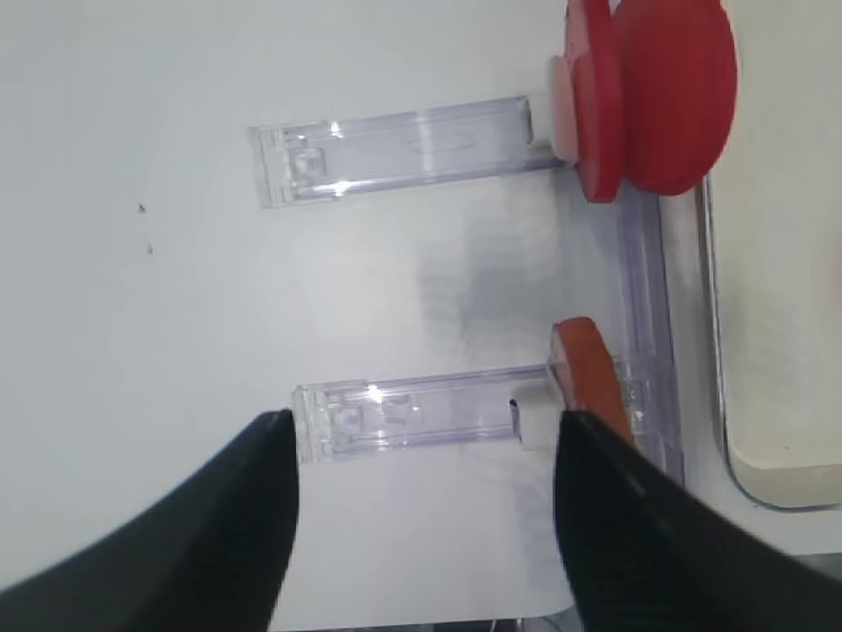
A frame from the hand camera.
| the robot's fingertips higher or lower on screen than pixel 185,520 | Higher. |
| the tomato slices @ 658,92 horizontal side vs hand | Right. |
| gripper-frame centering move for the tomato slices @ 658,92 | Right 84 millimeters, then up 50 millimeters. |
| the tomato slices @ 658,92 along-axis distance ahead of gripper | 135 millimeters. |
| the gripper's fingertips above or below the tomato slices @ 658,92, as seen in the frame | Below. |
